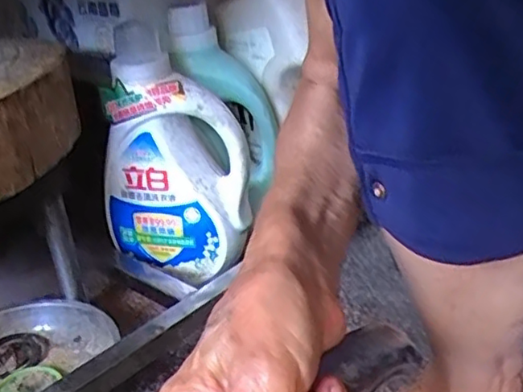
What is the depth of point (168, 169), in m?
0.639
